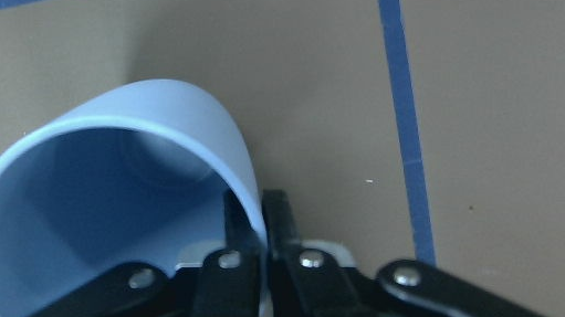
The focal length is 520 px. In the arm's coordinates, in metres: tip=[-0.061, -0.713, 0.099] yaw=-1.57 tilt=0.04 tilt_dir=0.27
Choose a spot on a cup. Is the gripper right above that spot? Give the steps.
Cup: at (118, 181)
Going straight down, the gripper lands at: (257, 221)
Error right in the picture ≈ -0.059 m
Error up in the picture ≈ -0.010 m, after correcting for the viewing angle (in raw pixels, the point is above the landing spot)
Picture right, in the arm's axes = (cos(yaw), sin(yaw)) = (cos(-1.57), sin(-1.57)) = (0.001, -1.000)
Picture up, in the arm's axes = (-sin(yaw), cos(yaw)) = (1.000, 0.001)
Move = error right · picture right + error up · picture up = -0.059 · (0.001, -1.000) + (-0.010) · (1.000, 0.001) = (-0.010, 0.059) m
Goal = tip + move = (-0.061, -0.713) + (-0.010, 0.059) = (-0.071, -0.654) m
Distance to move = √((-0.010)² + 0.059²) = 0.060 m
Lined up (within 0.02 m)? 0.060 ≥ 0.02, so no
